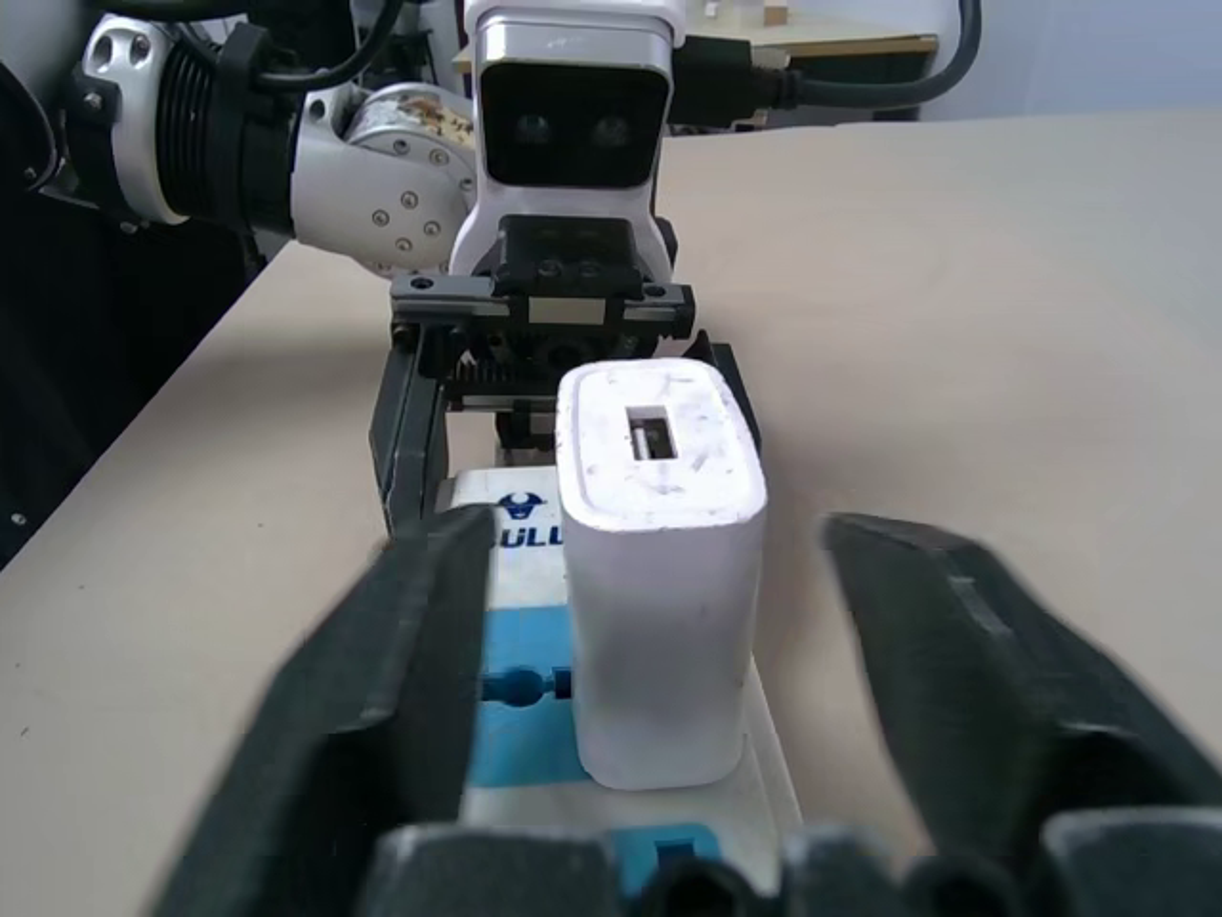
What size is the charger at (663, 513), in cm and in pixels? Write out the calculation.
True span ≈ 6.2 cm
Opposite edges: (653, 360), (682, 787)
Span in the image = √((682 − 653)² + (787 − 360)²) = 428 px
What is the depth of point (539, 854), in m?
0.06
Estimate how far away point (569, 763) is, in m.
0.11
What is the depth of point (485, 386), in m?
0.19
